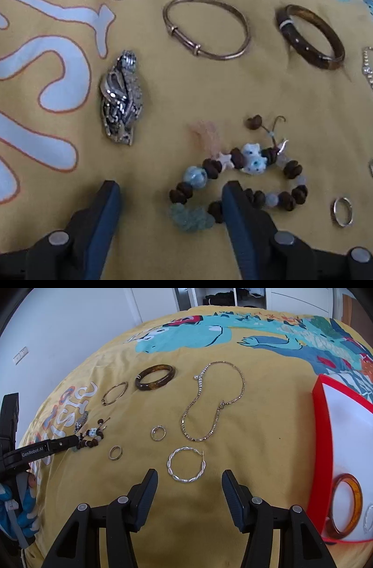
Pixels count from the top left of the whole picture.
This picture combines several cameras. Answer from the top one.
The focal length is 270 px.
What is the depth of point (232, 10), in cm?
19.8
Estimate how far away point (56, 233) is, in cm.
7.6
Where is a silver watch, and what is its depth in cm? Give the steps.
Location: (122, 97)
Edge pixels: (101, 99), (142, 97)
Size in the image = √((142 − 101)² + (99 − 97)²) = 41 px
Actual size ≈ 2.1 cm
Depth = focal length × actual size / size in the image = 270 × 2.1 / 41 = 13.8 cm
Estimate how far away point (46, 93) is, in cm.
11.7
